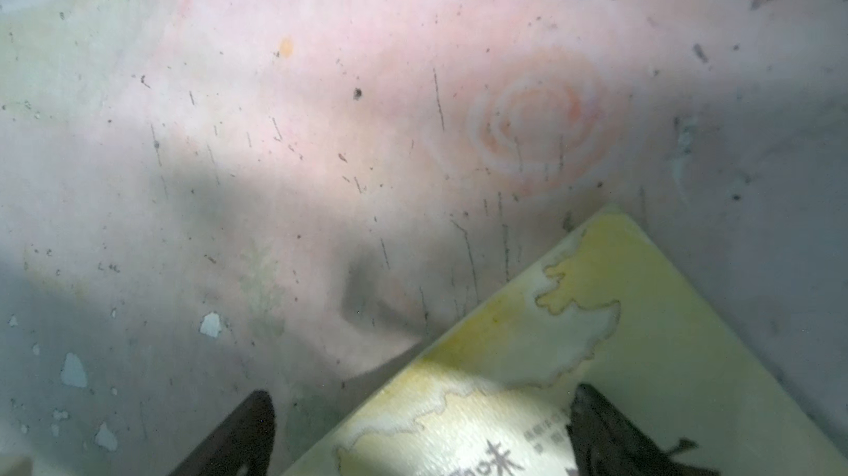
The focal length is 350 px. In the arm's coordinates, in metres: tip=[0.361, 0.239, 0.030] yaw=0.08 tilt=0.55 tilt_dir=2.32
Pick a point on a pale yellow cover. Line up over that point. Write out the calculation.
Pale yellow cover: at (457, 435)
Going straight down, the gripper lands at: (429, 374)
Offset right in the picture ≈ 0.009 m
Offset up in the picture ≈ -0.017 m
Picture right, in the arm's axes = (cos(yaw), sin(yaw)) = (cos(0.08), sin(0.08)) = (0.997, 0.080)
Picture up, in the arm's axes = (-sin(yaw), cos(yaw)) = (-0.080, 0.997)
Move = offset right × picture right + offset up × picture up = 0.009 × (0.997, 0.080) + (-0.017) × (-0.080, 0.997) = (0.010, -0.016) m
Goal = tip + move = (0.361, 0.239) + (0.010, -0.016) = (0.371, 0.223) m
Length of the move = √(0.010² + (-0.016)²) = 0.019 m
Lined up already (within 0.02 m)? 0.019 < 0.02, so yes
